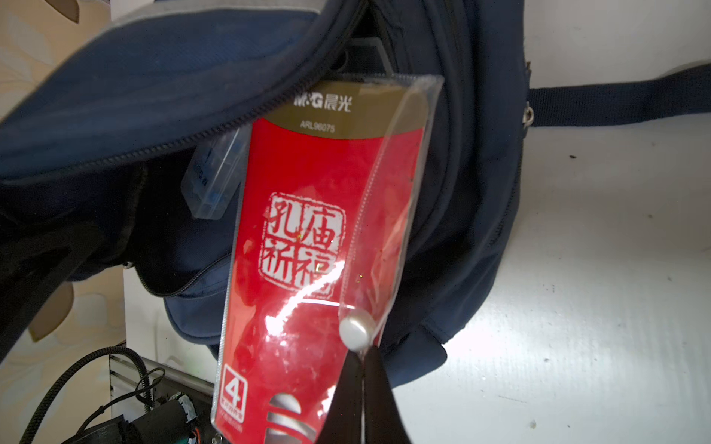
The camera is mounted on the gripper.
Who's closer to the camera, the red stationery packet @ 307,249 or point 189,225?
The red stationery packet @ 307,249 is closer to the camera.
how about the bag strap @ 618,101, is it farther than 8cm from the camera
yep
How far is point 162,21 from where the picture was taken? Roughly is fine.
Roughly 12cm from the viewpoint.
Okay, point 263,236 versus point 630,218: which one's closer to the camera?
It's point 263,236.
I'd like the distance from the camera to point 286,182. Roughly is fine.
Looks like 12cm.
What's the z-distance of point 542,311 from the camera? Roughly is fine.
I'd estimate 17cm.
